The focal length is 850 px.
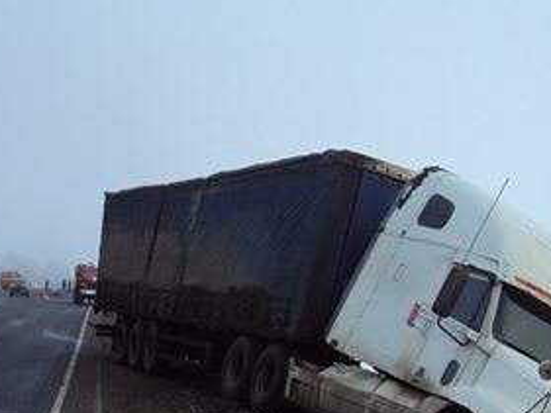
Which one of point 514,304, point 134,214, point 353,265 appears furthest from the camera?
point 134,214

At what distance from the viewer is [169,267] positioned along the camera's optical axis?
61.1ft

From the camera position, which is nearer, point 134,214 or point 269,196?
point 269,196

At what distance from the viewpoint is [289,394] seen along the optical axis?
13.2 metres

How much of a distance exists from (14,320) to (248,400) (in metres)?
24.8

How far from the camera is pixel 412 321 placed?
10912 millimetres

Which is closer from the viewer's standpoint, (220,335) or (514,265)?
(514,265)

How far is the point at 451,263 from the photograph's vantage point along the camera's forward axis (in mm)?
10804

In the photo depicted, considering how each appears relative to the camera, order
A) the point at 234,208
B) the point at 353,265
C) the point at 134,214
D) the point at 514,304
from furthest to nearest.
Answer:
the point at 134,214
the point at 234,208
the point at 353,265
the point at 514,304

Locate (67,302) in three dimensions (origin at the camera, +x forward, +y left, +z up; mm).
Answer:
(66202, 16389, -7602)

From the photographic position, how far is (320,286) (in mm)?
12798

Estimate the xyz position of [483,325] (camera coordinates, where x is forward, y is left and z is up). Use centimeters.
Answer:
(999, -244, -141)

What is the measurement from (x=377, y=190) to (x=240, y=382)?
431 cm

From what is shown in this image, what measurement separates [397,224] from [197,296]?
19.0ft

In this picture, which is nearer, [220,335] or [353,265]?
[353,265]

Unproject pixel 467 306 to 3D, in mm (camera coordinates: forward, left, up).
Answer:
(10309, -2321, -1218)

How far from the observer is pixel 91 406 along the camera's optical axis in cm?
1356

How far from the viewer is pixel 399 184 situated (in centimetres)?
1367

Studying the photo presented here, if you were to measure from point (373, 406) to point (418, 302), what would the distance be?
1478 millimetres

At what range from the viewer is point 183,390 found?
17.1 meters

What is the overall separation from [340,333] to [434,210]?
2.28 m

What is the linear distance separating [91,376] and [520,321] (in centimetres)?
1084

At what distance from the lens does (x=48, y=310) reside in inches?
1922
